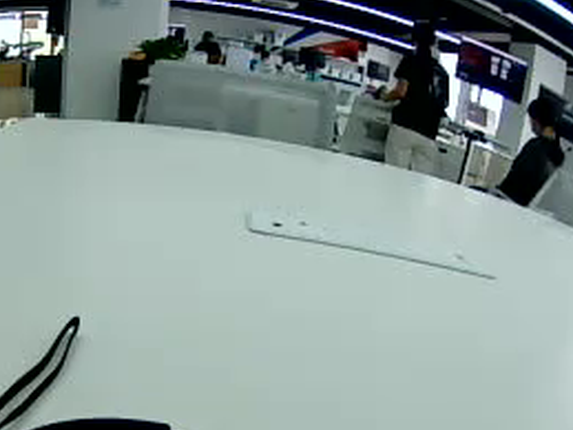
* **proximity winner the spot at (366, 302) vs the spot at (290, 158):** the spot at (366, 302)
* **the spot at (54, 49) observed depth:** 503.7 centimeters
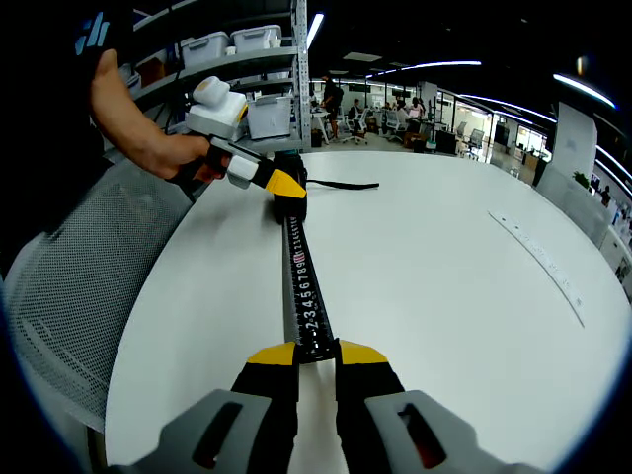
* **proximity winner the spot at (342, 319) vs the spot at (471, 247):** the spot at (342, 319)
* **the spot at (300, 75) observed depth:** 78.0 centimeters
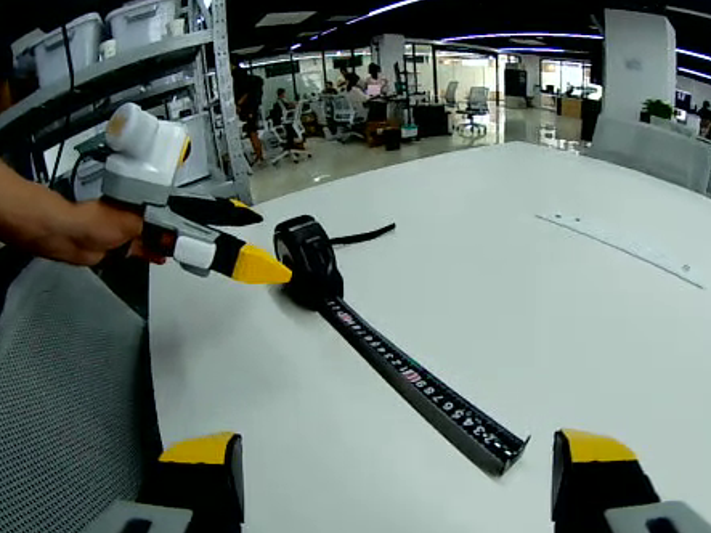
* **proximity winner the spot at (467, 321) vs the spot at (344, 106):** the spot at (467, 321)
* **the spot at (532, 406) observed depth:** 21.0 centimeters
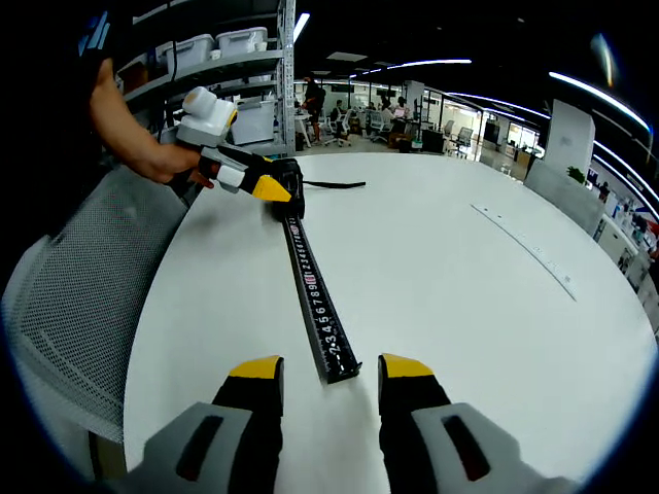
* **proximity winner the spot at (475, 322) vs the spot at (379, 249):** the spot at (475, 322)
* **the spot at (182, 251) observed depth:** 26.0 centimeters
